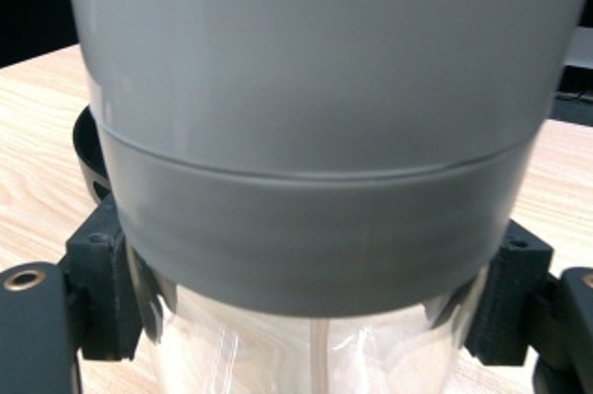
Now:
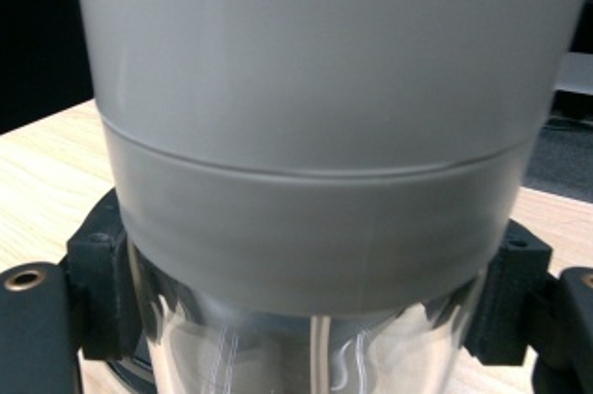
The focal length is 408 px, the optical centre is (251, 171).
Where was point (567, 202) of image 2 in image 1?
hidden
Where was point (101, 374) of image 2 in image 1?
hidden
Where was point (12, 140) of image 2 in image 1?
[4, 75]
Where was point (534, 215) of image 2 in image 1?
hidden
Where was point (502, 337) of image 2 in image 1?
on the gripper
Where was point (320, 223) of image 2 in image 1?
moved
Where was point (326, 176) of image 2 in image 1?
moved
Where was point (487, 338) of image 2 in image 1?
on the gripper
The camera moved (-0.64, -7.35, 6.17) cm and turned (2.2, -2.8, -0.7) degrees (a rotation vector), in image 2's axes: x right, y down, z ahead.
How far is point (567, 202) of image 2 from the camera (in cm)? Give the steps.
Same point in image 1: hidden, so can't triangulate
Estimated depth: about 35.7 cm
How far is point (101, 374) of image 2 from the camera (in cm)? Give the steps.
Same point in image 1: hidden, so can't triangulate
Estimated depth: about 23.3 cm
